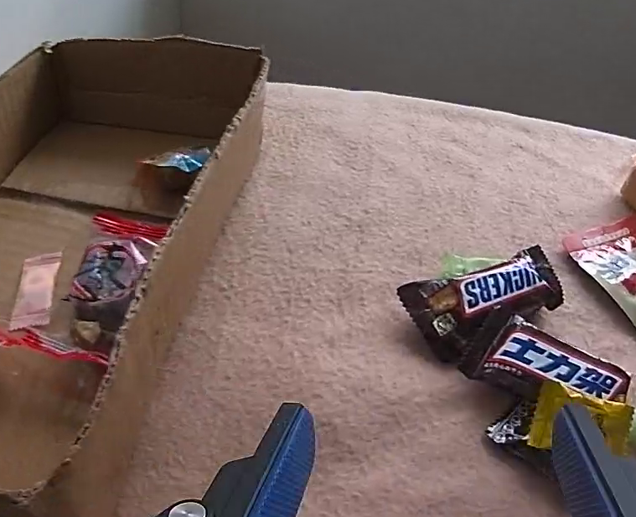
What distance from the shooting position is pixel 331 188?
11.85 inches

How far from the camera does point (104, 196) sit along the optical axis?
27.8cm

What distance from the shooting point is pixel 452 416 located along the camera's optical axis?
20.1cm

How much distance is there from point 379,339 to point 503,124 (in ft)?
0.752

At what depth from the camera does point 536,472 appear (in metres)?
0.183

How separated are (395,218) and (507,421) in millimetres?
132

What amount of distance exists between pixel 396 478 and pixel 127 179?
220 mm

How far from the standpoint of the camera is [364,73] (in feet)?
2.681

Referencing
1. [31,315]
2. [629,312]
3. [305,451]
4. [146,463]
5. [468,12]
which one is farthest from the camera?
[468,12]

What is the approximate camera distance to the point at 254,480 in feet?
0.277

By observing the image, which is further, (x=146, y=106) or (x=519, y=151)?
(x=519, y=151)

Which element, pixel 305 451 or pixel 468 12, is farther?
pixel 468 12

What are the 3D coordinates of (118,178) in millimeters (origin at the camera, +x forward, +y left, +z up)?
(290, 121, 47)

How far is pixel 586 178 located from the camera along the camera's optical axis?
333 mm

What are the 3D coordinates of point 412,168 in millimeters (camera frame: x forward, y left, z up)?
(319, -59, 57)

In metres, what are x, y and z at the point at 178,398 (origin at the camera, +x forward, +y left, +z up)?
(0.202, 0.059, -0.056)

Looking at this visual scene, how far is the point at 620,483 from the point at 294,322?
174mm

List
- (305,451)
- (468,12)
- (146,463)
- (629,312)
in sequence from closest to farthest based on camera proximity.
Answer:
(305,451), (146,463), (629,312), (468,12)

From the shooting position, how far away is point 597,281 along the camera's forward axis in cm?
25.5

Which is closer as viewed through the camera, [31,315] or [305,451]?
[305,451]

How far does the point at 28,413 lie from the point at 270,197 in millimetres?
174

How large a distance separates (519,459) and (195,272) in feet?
0.530

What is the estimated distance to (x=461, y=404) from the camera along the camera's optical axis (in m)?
0.205
